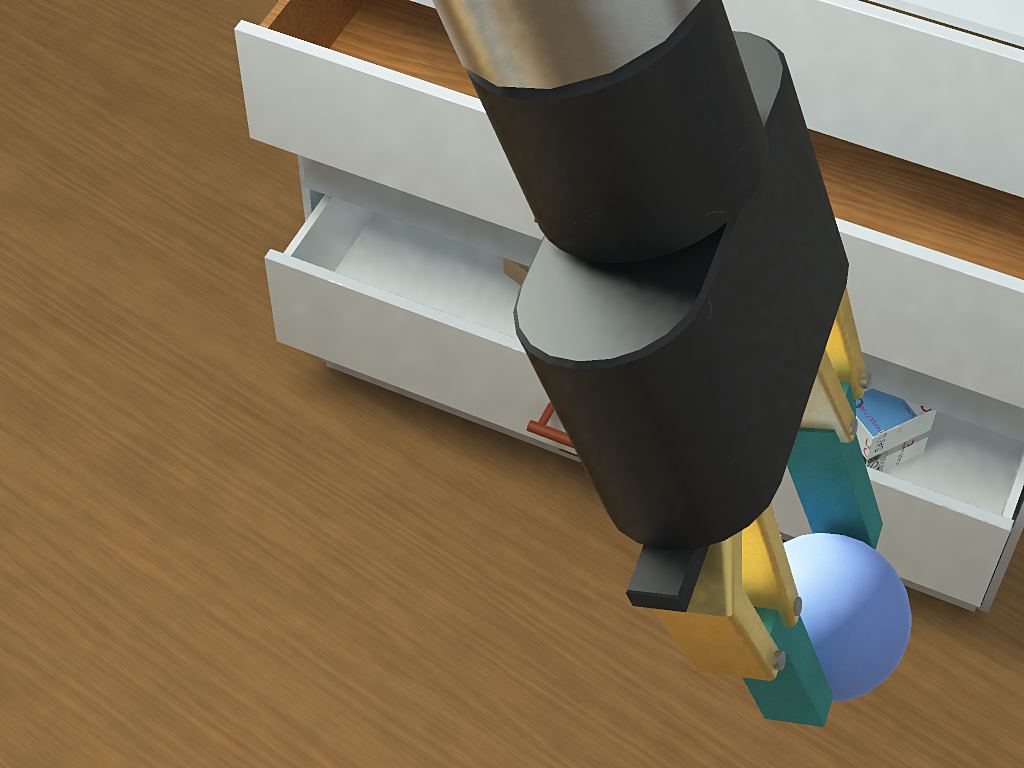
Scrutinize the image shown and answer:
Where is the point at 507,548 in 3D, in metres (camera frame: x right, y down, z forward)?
(-0.005, 0.166, 1.899)

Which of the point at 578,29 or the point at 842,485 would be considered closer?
the point at 578,29

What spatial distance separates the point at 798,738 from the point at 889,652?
133.4 centimetres

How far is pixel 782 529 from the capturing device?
1731 mm

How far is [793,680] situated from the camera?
458mm

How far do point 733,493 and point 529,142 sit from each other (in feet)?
0.29

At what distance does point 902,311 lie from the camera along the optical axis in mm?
1451

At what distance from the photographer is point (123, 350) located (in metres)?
2.05

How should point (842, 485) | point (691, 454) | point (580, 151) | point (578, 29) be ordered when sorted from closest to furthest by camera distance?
point (578, 29)
point (580, 151)
point (691, 454)
point (842, 485)

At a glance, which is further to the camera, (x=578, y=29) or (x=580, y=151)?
(x=580, y=151)

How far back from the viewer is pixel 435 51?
1711mm

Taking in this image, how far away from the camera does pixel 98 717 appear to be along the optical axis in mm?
1783

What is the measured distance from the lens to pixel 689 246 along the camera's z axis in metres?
0.37

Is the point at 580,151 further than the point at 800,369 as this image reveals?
No

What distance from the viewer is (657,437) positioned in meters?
0.37

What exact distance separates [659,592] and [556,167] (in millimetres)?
97

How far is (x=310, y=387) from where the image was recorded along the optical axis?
2020mm

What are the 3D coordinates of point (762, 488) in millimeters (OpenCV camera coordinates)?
(52, 22, 394)

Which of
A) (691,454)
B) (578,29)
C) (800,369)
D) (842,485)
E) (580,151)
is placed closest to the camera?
(578,29)

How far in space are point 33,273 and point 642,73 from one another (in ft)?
6.12

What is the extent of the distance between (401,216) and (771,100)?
1.39 meters

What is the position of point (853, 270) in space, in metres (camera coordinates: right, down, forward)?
(0.261, -0.087, 1.441)

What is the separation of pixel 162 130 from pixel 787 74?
6.330ft
